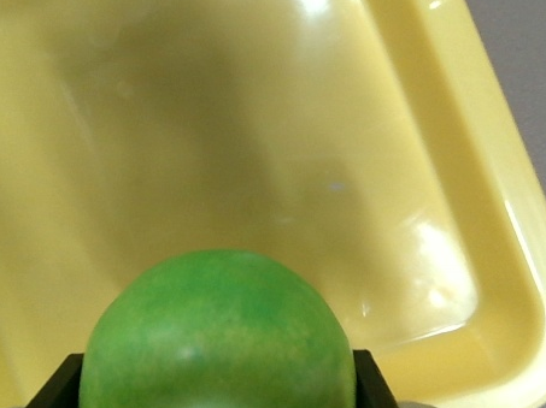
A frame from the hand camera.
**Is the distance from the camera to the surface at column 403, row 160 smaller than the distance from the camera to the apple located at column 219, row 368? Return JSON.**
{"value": false}

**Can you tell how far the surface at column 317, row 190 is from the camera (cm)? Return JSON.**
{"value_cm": 19.0}

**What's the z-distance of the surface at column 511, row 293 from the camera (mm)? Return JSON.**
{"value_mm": 164}

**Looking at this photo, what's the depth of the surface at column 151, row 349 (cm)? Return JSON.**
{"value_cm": 11.3}

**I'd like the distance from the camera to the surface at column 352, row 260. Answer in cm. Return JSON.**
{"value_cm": 18.8}

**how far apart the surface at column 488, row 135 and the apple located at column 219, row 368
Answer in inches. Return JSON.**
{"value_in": 4.4}

